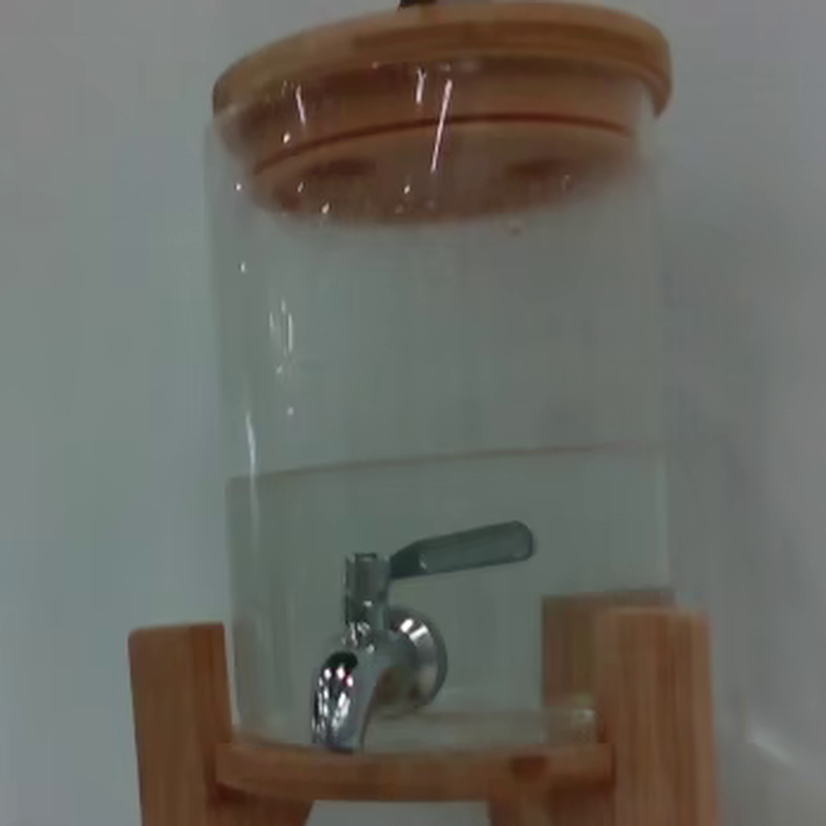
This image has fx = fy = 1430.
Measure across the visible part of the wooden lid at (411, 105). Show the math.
Actual span ≈ 14.8 cm
Endpoints: (214, 105), (666, 105)
Apparent span = 666 − 214 = 452 px
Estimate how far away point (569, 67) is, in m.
0.431
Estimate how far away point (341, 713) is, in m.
0.387
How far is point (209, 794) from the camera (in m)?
0.481
